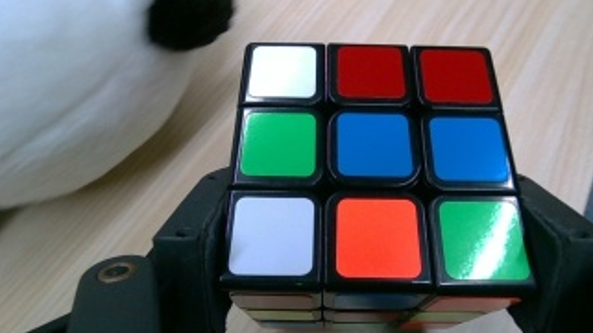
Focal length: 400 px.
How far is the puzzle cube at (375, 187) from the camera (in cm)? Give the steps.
Real size ≈ 5.2 cm
Edge pixels: (233, 185), (515, 189)
Apparent size = √((515 − 233)² + (189 − 185)²) = 282 px
Depth = focal length × real size ÷ apparent size = 400 × 5.2 ÷ 282 = 7.4 cm
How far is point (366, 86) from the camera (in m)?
0.083
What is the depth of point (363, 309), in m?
0.081
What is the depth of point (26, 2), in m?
0.081
